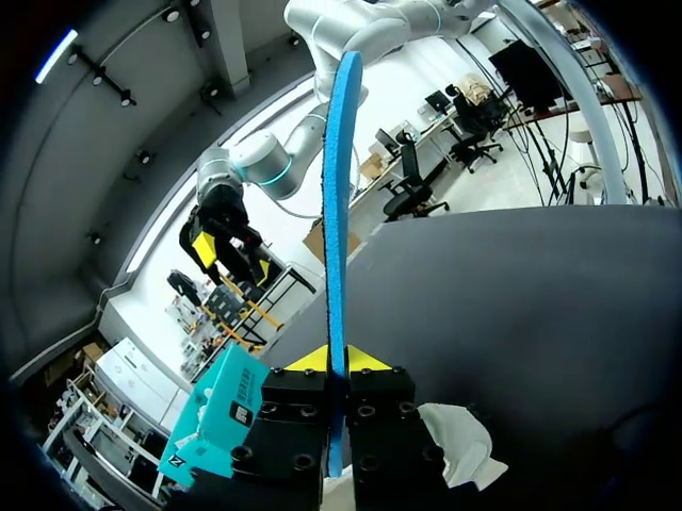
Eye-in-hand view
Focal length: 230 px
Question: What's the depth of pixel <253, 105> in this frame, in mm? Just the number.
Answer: 2446

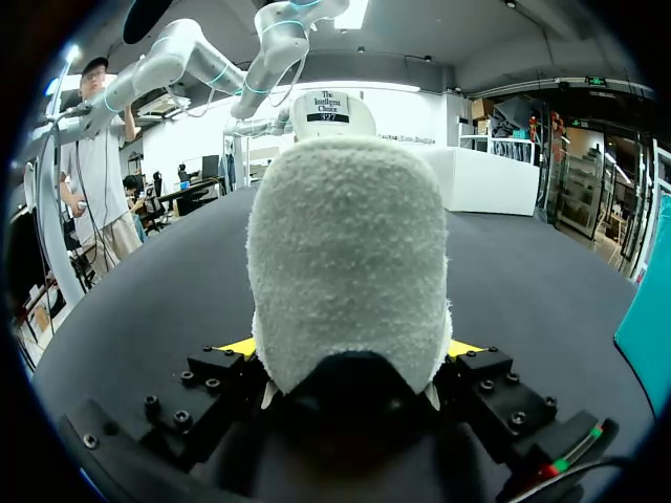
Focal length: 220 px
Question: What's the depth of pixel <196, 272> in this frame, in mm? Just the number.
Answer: 217

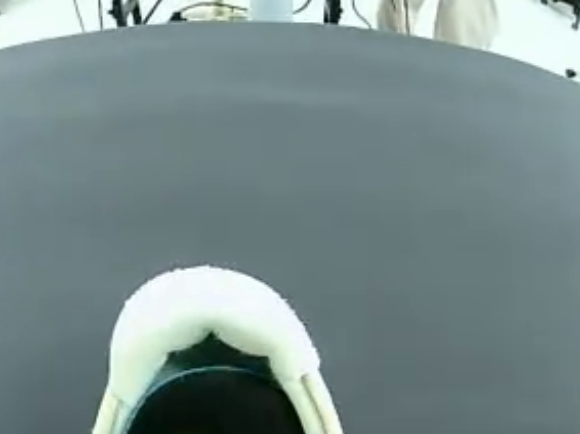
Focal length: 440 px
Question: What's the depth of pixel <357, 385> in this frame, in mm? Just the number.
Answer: 196

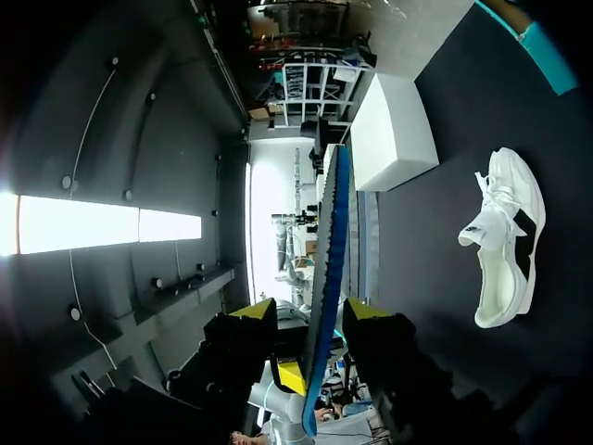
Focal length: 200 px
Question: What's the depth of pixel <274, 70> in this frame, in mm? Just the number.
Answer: 2421

